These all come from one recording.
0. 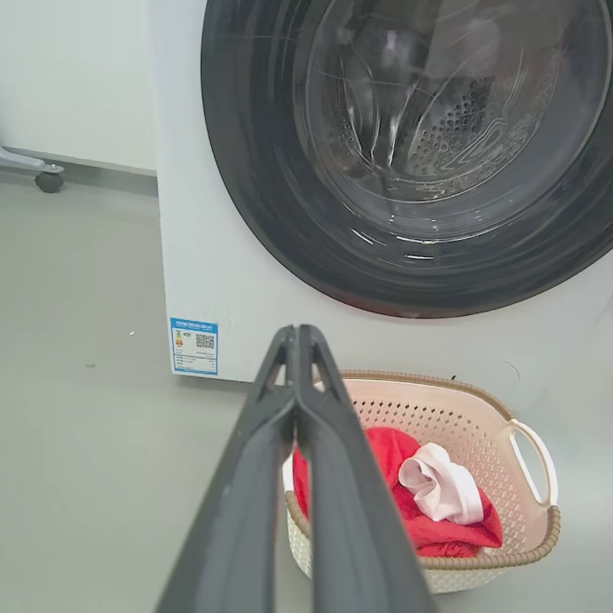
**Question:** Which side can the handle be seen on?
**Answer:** Right.

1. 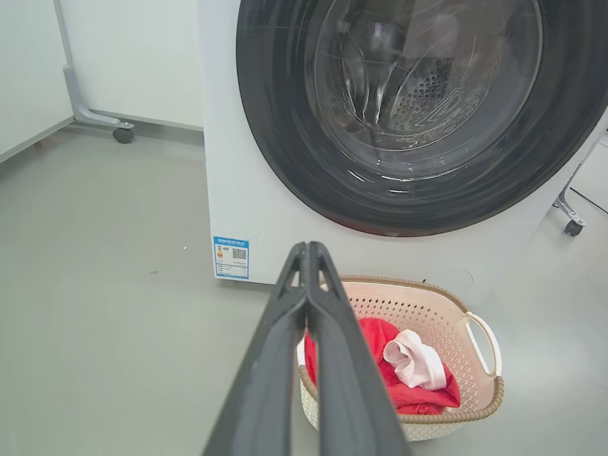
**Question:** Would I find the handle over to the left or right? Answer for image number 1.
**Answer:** Right.

